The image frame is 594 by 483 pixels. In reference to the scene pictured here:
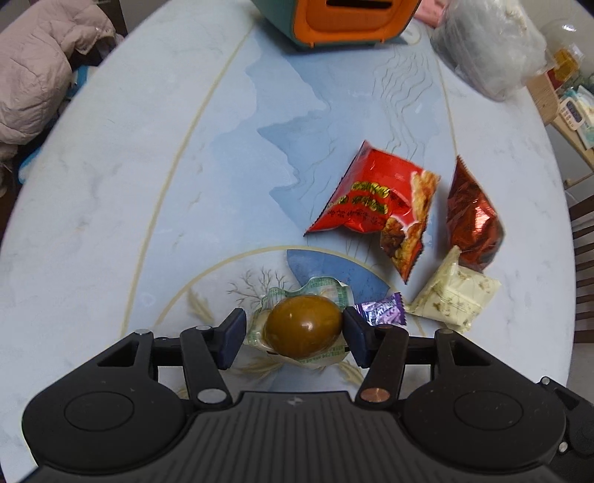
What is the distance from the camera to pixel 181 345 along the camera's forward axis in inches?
3.45

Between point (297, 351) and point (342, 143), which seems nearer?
point (297, 351)

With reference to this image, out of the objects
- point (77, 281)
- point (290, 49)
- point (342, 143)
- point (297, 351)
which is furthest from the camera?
point (290, 49)

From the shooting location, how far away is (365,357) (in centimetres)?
10.0

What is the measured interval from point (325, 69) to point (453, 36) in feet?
0.847

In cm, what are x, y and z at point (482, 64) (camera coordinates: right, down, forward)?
(30.0, -29.3, 29.2)

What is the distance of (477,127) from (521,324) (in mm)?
276

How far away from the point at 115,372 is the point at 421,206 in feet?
0.658

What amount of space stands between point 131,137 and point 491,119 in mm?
496

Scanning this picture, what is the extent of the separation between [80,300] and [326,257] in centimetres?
21.6

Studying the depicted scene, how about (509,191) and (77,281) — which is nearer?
(77,281)

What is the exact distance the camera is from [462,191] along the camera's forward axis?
216mm

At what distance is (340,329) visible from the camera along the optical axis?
141 millimetres

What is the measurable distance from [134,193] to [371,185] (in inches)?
7.72

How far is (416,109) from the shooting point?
0.963 ft

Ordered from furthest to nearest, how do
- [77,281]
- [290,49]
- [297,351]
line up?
[290,49] → [77,281] → [297,351]

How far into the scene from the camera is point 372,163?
195 mm

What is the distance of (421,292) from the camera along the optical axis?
0.698 feet

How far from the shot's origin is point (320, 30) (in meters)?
0.254

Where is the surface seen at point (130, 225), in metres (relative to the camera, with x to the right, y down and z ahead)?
(-0.138, -0.019, 0.206)

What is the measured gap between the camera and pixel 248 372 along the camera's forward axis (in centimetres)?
19.5

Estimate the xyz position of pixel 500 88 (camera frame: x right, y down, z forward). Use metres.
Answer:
(0.351, -0.270, 0.316)
